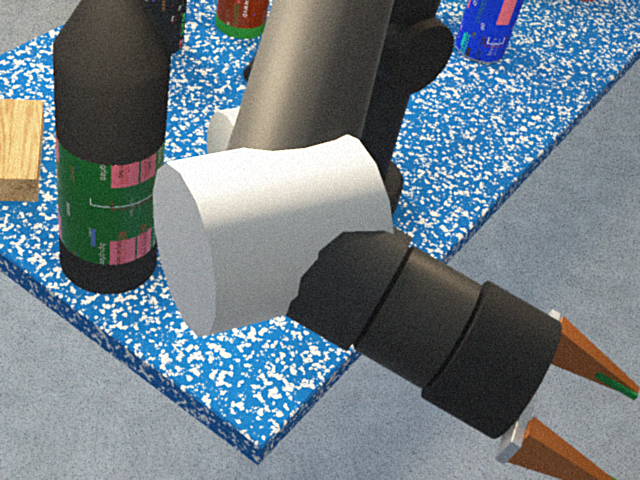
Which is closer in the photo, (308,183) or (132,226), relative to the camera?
(308,183)

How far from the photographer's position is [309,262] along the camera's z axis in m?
0.488

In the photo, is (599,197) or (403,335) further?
(599,197)

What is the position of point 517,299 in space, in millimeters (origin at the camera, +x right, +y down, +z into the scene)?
(106, 32, 510)

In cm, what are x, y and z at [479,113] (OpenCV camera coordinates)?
(19.2, -15.2, 114.1)

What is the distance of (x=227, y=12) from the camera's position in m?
1.144

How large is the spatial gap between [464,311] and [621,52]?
3.017 ft

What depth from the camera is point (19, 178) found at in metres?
0.892

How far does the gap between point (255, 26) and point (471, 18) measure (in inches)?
10.63

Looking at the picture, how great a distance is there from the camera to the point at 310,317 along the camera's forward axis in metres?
0.503

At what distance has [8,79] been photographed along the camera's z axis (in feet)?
3.397

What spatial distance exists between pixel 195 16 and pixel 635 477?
1178mm

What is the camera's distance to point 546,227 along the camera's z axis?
2200 millimetres

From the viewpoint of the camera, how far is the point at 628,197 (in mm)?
2330

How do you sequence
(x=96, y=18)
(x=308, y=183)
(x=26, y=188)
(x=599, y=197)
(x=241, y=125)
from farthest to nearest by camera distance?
1. (x=599, y=197)
2. (x=26, y=188)
3. (x=96, y=18)
4. (x=241, y=125)
5. (x=308, y=183)

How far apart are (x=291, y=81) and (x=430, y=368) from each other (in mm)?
175

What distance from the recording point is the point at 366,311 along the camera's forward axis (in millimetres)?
489

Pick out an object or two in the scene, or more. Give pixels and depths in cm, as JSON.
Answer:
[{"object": "block", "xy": [20, 149], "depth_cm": 91.9}]
